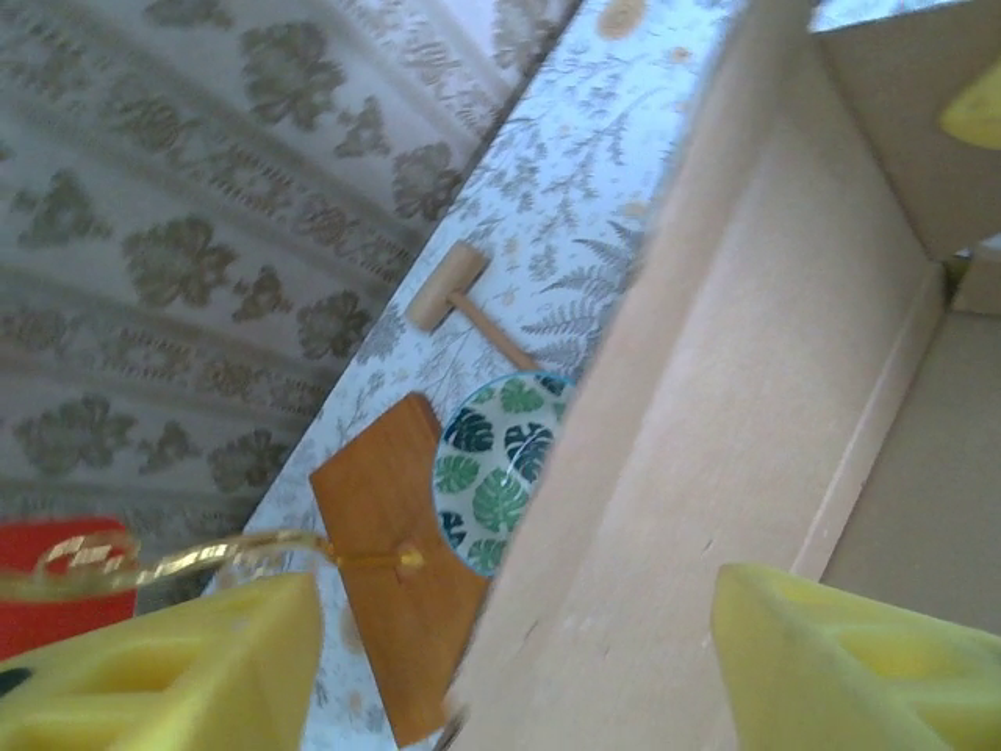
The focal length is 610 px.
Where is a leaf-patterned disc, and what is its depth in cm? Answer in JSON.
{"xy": [499, 470], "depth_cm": 40.5}
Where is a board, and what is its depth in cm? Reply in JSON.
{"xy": [391, 595], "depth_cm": 42.3}
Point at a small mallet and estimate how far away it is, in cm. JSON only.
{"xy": [459, 294], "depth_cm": 45.6}
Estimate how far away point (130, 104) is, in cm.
33.4
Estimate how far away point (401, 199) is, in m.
0.49
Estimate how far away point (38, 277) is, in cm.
34.9
